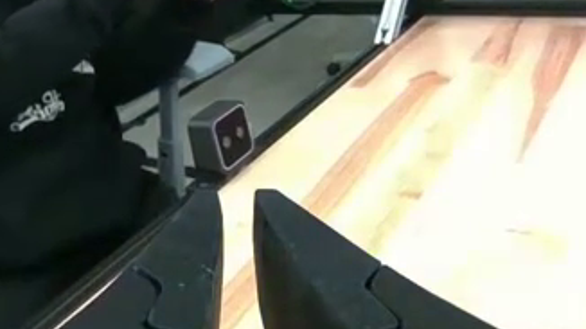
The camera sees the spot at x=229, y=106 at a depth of 46.9 cm.
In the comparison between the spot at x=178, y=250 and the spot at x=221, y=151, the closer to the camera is the spot at x=178, y=250.
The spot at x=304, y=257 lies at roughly 8.0 cm from the camera.
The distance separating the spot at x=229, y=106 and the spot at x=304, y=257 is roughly 39.7 cm.
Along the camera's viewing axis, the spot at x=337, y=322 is 6.9 cm out.
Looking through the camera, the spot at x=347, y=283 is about 7.3 cm away.
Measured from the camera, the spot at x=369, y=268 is 7.7 cm away.
